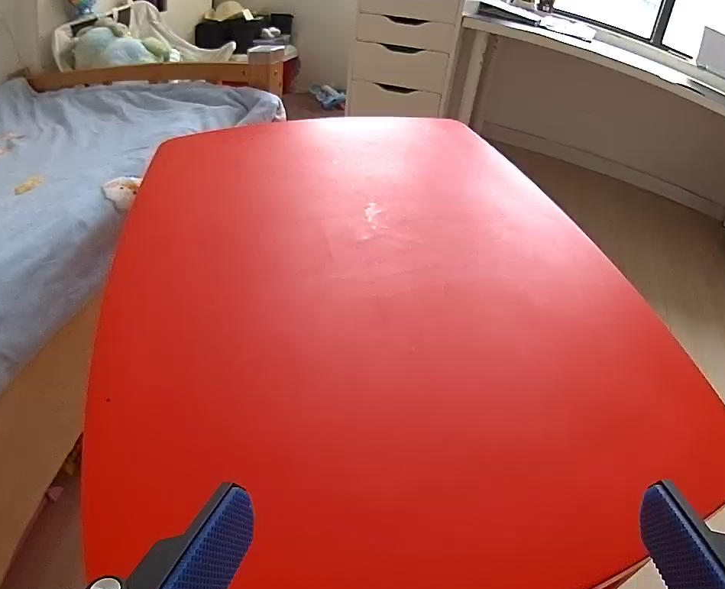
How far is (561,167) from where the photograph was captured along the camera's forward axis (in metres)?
1.909

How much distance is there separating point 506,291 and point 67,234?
1.965 ft

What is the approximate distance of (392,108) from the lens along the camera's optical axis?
1558 mm

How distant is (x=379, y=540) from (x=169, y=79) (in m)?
1.189

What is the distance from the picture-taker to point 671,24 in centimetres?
153.6

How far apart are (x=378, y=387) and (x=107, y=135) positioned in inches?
36.14

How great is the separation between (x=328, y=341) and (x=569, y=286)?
0.821ft

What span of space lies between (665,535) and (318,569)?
20.9 cm

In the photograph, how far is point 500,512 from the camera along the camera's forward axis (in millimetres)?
260

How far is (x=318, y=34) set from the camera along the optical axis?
2034 millimetres

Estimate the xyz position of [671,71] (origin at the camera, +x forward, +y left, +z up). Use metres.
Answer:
(1.393, -1.128, 0.928)

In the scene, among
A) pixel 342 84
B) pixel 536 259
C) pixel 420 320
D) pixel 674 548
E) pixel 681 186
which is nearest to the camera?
pixel 674 548

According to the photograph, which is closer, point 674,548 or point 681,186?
point 674,548

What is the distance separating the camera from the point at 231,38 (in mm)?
1864

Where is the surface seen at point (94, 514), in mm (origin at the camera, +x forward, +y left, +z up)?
(246, 182, -131)

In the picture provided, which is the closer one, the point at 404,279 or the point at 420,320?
the point at 420,320

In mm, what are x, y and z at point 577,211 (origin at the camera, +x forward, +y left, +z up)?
(1596, -781, 326)

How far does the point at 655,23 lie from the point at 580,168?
2.723 feet

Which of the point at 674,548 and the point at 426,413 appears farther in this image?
the point at 426,413

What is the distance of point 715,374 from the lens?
3.300 feet

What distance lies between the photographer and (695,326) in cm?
115.6

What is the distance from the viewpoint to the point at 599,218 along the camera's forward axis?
1.580 m

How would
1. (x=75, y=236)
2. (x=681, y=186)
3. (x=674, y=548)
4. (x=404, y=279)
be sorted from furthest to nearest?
(x=681, y=186) > (x=75, y=236) > (x=404, y=279) > (x=674, y=548)
